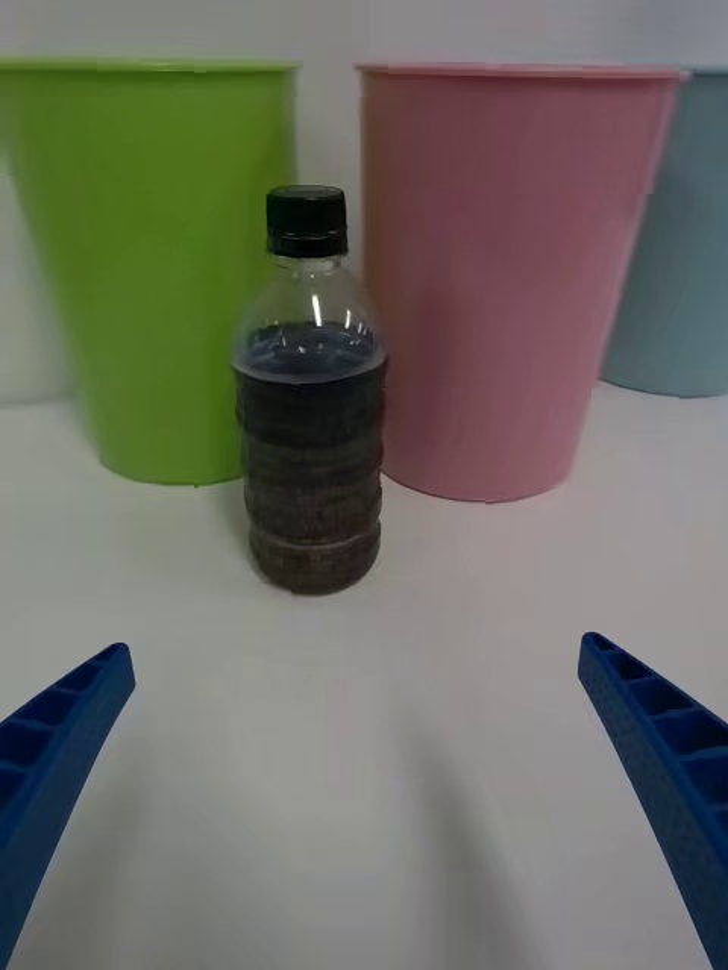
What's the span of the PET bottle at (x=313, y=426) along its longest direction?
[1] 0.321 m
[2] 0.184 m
[2] 0.184 m
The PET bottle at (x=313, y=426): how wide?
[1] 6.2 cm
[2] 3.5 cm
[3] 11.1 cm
[1] 6.2 cm
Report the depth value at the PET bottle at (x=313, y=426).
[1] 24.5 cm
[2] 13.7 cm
[1] 24.5 cm
